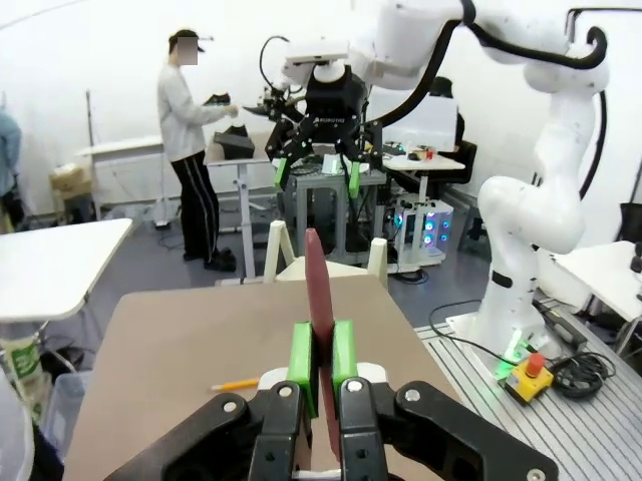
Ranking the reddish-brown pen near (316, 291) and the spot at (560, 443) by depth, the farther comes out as the spot at (560, 443).
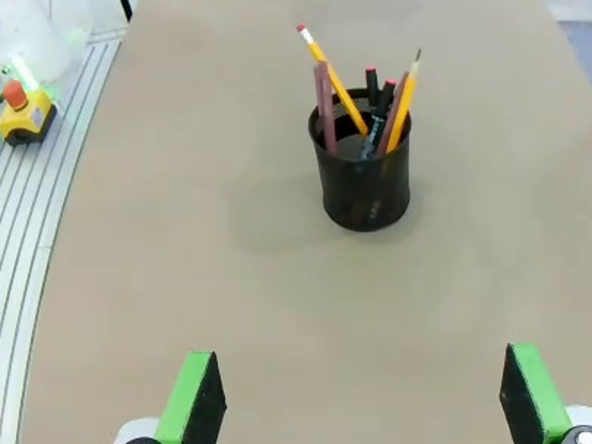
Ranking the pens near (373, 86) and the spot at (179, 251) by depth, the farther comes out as the spot at (179, 251).
